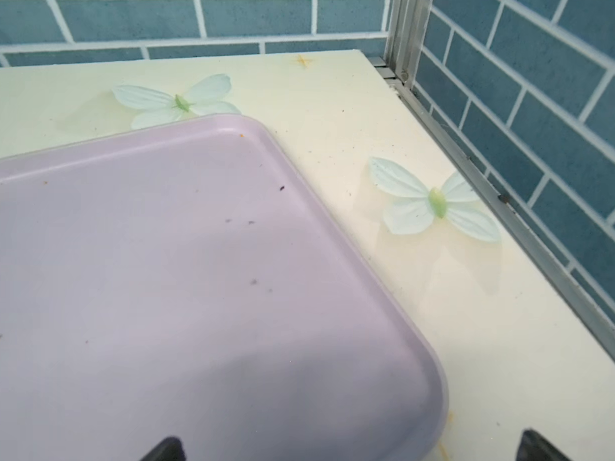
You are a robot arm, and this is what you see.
[INFO] the surface at (x=33, y=431) to the surface at (x=171, y=19) straight line: 0.37 m
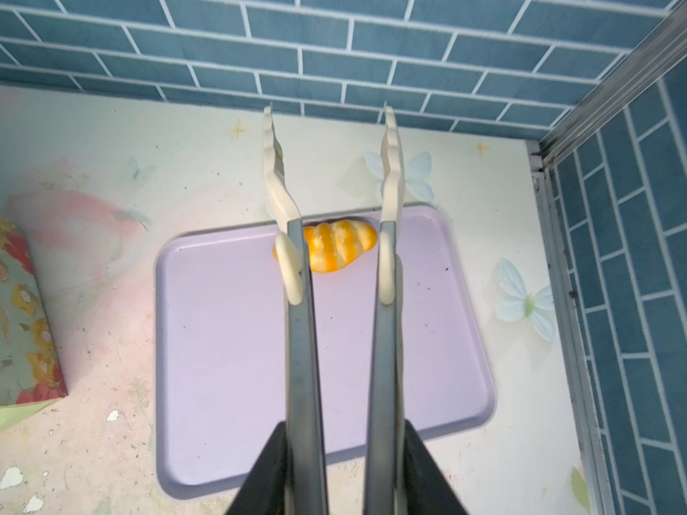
[INFO] the surface at (x=240, y=195) to the surface at (x=602, y=204) straight line: 0.52 m
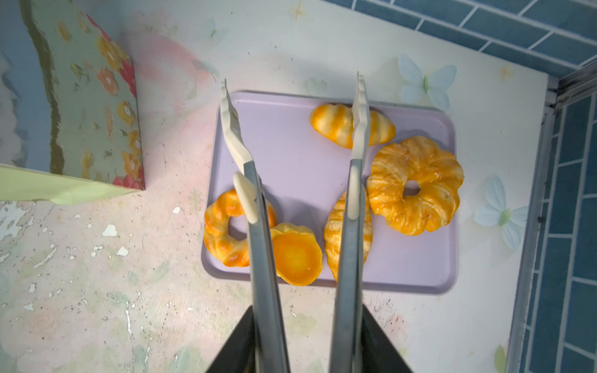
[INFO] the surface at (x=536, y=130) to the surface at (x=404, y=234) straight line: 0.29 m
